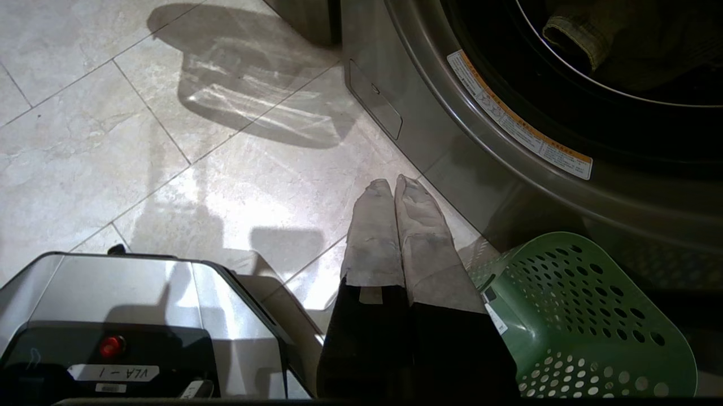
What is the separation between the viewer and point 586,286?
21.23 inches

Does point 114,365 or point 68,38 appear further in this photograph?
point 68,38

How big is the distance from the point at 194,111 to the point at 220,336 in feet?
1.80

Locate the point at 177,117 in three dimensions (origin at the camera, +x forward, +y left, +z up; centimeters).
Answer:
(82.1, 42.0, 19.3)

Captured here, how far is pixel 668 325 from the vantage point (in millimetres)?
452

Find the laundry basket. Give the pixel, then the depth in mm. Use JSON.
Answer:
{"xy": [582, 321], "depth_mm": 607}

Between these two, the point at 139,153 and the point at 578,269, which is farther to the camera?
the point at 139,153

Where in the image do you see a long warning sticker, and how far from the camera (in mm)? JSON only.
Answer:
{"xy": [519, 123], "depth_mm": 470}

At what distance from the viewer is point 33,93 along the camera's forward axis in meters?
0.82

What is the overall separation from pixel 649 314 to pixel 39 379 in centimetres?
81.0

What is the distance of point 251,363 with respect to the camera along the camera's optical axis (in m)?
0.49

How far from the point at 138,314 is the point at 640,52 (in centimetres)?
75.1

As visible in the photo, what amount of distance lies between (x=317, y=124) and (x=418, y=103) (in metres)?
0.31

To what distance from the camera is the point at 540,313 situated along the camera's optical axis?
708 mm

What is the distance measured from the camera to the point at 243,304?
0.51 metres

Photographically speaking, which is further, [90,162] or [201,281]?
[90,162]

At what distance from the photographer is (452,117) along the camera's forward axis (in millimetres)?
528

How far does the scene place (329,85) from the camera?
2.790 feet

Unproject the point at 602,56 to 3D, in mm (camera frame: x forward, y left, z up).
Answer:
(434, -288, 176)
